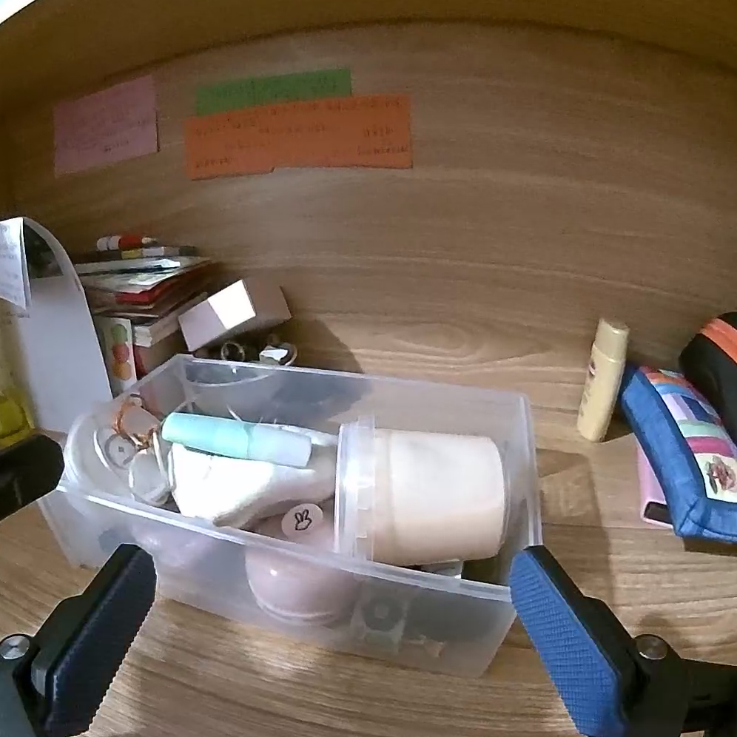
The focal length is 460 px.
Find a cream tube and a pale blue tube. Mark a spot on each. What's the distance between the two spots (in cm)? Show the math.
Cream tube: at (606, 365), depth ≈ 31.2 cm
Pale blue tube: at (211, 434), depth ≈ 21.2 cm
Gap across the image ≈ 27.9 cm
Depth gap = 31.2 - 21.2 = 10.0 cm
Total distance = sqrt(gap across the image^2 + depth gap^2) = sqrt(27.9^2 + 10.0^2) = 29.6 cm
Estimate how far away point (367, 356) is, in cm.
42.2
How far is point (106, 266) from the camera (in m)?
0.359
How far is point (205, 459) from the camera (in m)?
0.213
